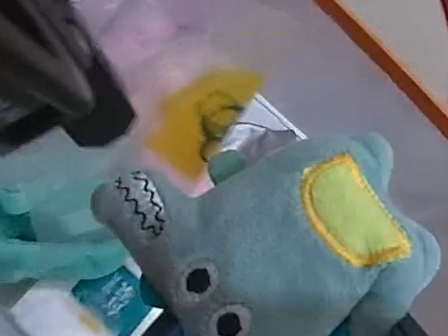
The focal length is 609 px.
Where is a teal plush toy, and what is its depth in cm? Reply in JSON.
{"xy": [274, 251], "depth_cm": 13.1}
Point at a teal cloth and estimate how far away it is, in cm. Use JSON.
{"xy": [15, 251], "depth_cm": 25.6}
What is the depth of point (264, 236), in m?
0.133
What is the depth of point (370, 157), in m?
0.148
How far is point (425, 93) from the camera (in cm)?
30.1
